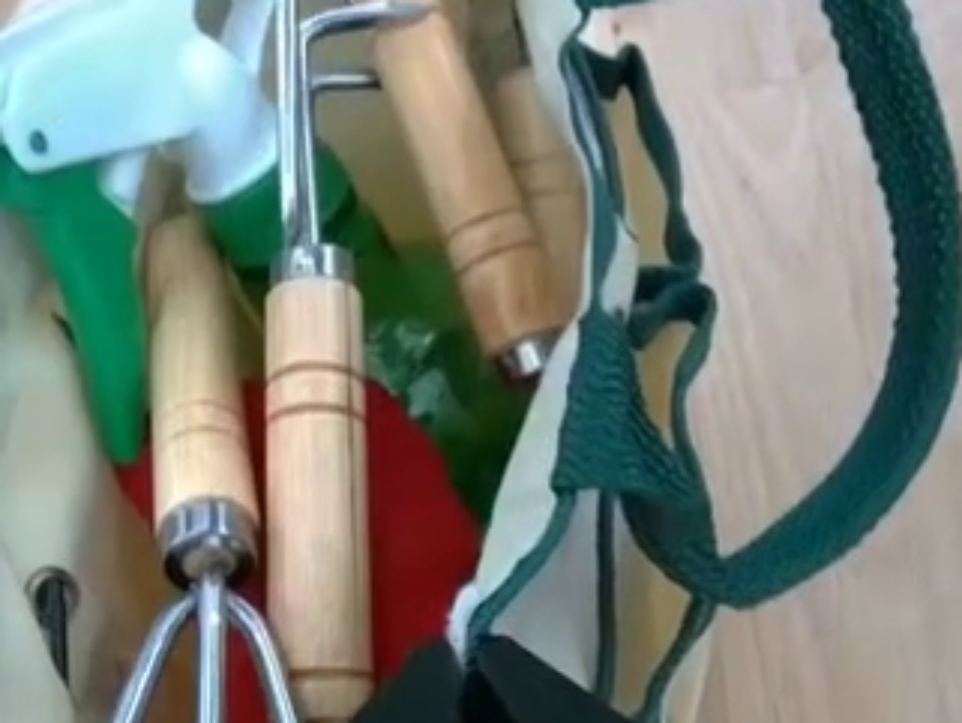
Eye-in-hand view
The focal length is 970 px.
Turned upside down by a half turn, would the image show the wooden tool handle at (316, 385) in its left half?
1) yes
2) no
2) no
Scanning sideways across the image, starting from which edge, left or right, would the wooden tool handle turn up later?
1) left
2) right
2) right
